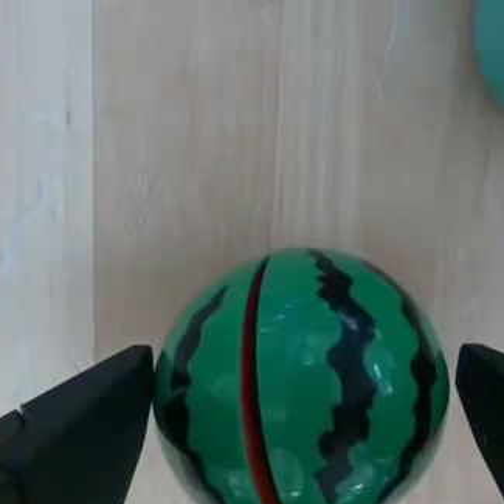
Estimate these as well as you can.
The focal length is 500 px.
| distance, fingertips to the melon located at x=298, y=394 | 22 millimetres. |
